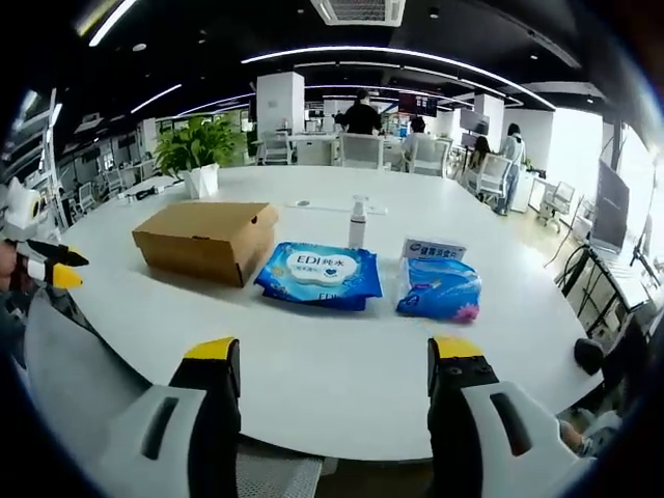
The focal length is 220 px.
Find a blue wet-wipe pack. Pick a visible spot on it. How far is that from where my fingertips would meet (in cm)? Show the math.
Where the fingertips would meet: at (351, 335), depth ≈ 12.8 cm
Blue wet-wipe pack: at (312, 274), depth ≈ 32.1 cm
Forward = object depth − fingertip depth = 32.1 − 12.8 = 19.3 cm
Right of the fingertips ≈ -4.2 cm
Down from the fingertips ≈ -1.3 cm
Distance = √(forward² + right² + down²) = √(19.3² + (-4.2)² + (-1.3)²) = 19.8 cm
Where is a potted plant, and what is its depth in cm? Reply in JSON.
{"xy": [192, 150], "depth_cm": 57.0}
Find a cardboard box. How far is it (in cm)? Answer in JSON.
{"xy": [213, 241], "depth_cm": 29.7}
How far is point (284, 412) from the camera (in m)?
0.179
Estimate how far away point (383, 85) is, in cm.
502.3
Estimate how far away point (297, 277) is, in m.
0.316
